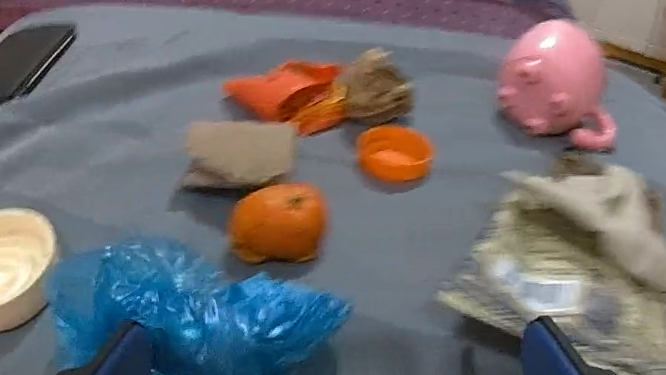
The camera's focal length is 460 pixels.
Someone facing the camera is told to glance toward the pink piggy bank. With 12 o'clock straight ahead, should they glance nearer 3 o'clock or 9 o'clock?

9 o'clock

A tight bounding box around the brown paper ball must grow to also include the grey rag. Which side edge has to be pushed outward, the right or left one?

right

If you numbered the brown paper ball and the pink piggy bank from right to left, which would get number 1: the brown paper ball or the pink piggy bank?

the pink piggy bank

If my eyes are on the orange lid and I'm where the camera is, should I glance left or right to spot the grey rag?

right

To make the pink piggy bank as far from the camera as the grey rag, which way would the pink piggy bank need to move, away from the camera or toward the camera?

toward the camera

